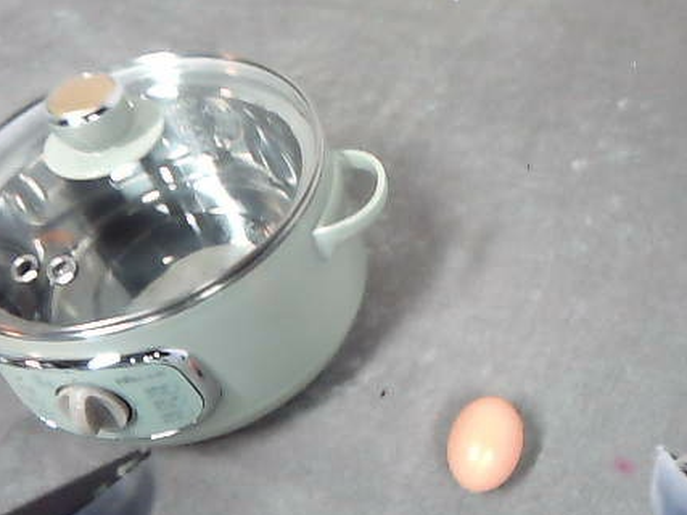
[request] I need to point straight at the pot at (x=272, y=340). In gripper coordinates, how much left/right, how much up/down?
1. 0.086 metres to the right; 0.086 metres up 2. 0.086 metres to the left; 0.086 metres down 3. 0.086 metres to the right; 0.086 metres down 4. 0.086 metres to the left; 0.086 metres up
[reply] 2. 0.086 metres to the left; 0.086 metres down
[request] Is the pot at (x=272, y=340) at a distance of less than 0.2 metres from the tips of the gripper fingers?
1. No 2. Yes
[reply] 1. No
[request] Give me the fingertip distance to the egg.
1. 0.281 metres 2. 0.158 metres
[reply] 1. 0.281 metres
